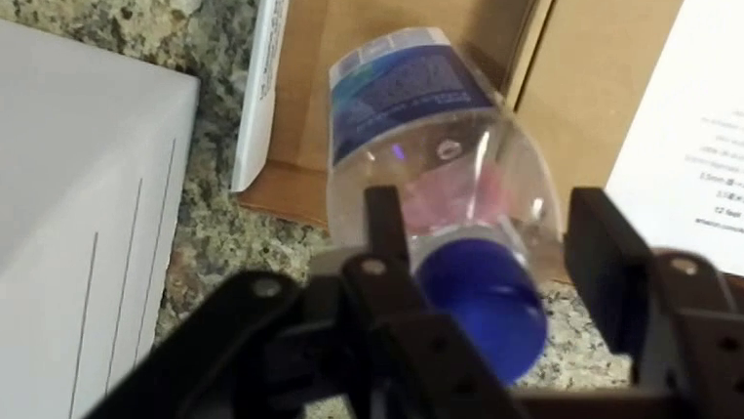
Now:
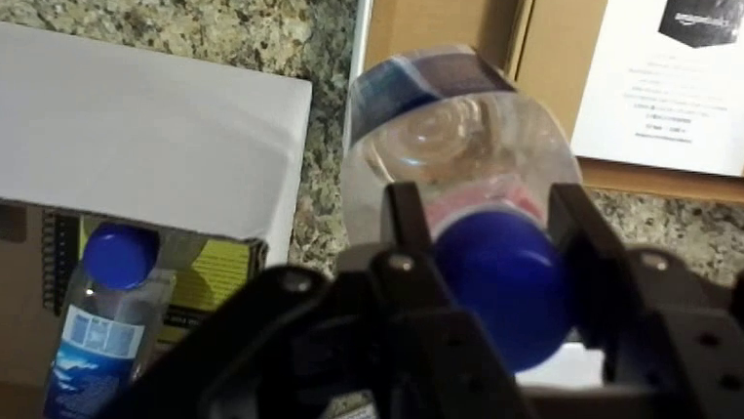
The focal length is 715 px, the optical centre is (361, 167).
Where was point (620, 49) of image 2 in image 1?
[692, 83]
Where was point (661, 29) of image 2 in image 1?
out of view
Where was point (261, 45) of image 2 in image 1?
[122, 13]
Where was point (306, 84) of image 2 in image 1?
[190, 81]
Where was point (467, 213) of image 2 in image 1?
moved
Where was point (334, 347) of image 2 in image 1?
on the gripper
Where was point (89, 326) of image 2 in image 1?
out of view
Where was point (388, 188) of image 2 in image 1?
moved
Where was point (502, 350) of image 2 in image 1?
on the gripper
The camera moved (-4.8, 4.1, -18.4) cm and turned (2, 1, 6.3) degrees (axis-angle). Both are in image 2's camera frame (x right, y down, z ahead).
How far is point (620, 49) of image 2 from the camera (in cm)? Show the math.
In image 1: (692, 83)
Lens distortion: small
Without the rotation = (692, 83) rotated by (-2, -1, -6.3) degrees = (666, 74)
Parallax in x = 666 - 620 = 46 px
Pixels from centre = 666 - 361 = 305 px
Depth = (focal length * move right - pixels from centre * move ahead) / parallax = (715 * (-4.8) - 305 * (-18.4)) / 46 = (-3432 - (-5612)) / 46 = 2180 / 46 = 47.4 cm
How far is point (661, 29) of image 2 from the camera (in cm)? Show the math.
In image 1: out of view, so can't triangulate
Depth by eye ≈ 47.1 cm
